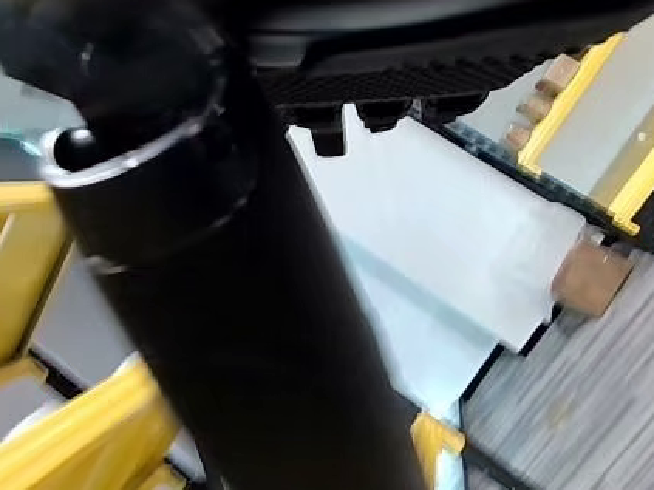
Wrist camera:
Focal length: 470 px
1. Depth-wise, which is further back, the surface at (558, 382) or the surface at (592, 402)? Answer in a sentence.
The farther one is the surface at (558, 382).
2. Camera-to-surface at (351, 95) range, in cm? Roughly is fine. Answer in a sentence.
I'd estimate 7 cm.
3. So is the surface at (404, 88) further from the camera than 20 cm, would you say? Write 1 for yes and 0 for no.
0
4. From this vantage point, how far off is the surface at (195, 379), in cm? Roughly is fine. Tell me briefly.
7 cm from the camera.
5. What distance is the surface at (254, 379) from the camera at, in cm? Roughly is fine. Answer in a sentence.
The camera is 7 cm from the surface at (254, 379).
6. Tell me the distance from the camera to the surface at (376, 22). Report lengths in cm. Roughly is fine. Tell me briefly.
Maybe 5 cm.
